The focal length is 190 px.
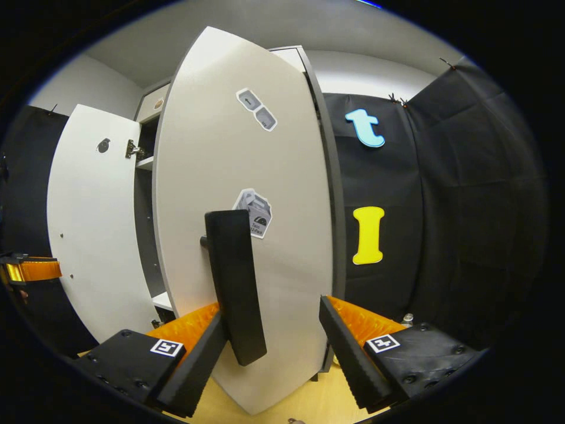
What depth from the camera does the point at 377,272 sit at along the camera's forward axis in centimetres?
82.6

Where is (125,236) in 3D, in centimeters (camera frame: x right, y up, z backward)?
(-40.1, -6.8, -35.2)

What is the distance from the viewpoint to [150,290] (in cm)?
39.6

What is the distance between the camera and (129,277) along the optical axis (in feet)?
1.091

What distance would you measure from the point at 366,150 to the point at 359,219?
1.280 feet

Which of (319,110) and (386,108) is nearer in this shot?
(319,110)

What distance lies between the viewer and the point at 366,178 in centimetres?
82.8

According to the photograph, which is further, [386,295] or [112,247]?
[386,295]

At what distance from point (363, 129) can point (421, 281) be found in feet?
3.256

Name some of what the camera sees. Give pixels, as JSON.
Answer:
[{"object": "handle", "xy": [233, 282]}]

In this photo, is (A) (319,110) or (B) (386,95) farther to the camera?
(B) (386,95)

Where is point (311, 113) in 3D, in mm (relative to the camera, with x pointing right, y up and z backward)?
(50, 186, -272)

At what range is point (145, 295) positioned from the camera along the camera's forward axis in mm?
363

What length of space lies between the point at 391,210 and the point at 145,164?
1.029 meters

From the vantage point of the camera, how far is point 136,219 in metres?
0.403

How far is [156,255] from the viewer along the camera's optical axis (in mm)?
463

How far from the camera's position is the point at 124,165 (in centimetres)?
35.7

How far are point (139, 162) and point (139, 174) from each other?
41mm
